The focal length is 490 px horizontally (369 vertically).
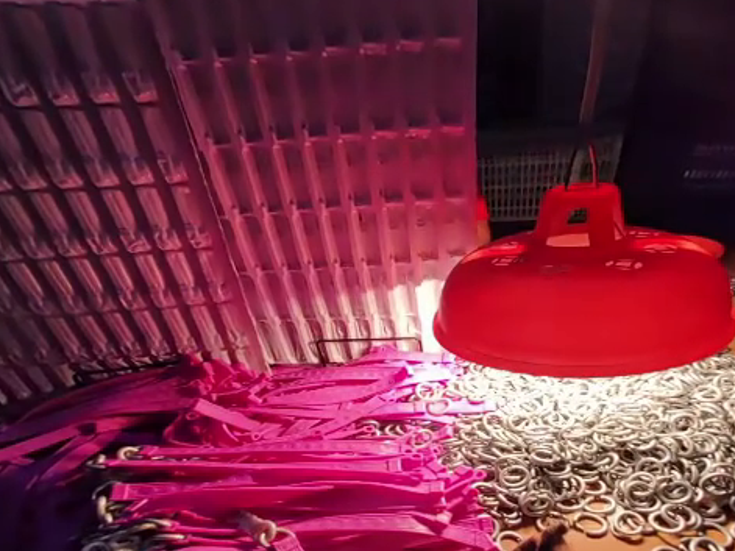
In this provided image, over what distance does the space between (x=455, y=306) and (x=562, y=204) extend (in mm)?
138

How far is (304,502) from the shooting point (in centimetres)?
36.8

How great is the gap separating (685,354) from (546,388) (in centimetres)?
23.5

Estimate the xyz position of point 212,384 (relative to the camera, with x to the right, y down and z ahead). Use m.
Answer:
(-0.210, 0.194, 0.650)

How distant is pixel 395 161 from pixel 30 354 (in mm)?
556

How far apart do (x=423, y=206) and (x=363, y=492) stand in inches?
16.52

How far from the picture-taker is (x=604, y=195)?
40.9cm

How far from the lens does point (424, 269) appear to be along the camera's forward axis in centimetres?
62.1

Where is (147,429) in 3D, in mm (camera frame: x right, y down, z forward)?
(-282, 257, 599)

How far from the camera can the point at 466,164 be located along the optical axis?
582mm

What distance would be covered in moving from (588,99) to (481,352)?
25.2 cm

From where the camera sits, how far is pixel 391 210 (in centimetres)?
59.4

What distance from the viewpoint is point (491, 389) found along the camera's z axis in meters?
0.559

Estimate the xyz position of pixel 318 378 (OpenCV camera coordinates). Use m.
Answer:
(-0.065, 0.177, 0.621)

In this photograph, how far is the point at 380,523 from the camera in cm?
34.6

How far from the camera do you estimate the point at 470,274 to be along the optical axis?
442 millimetres

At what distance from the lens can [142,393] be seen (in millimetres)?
638
